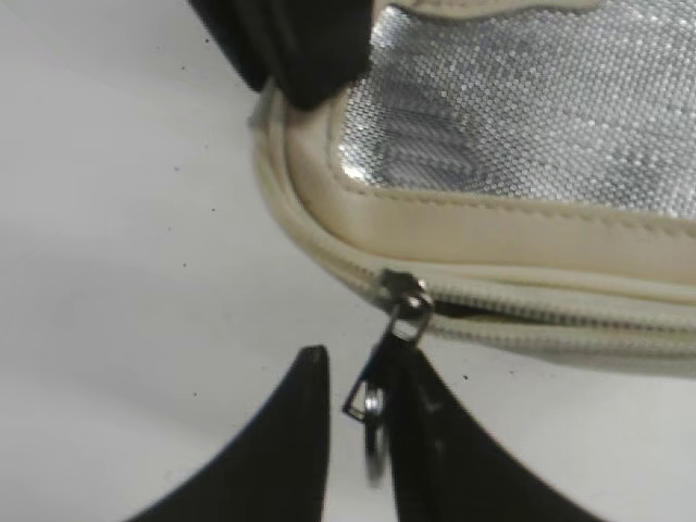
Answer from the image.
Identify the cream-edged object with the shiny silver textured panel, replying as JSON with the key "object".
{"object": "zippered pouch"}

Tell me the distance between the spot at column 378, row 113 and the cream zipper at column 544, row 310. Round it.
Approximately 5 cm.

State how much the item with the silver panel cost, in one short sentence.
The photo can't show what it cost, so I can't tell.

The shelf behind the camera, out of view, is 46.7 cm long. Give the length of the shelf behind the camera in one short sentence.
The shelf is 46.7 cm long.

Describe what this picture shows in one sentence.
A dark gripper is at the metal zipper pull of a cream pouch with a shiny silver textured panel, lying on a speckled white surface.

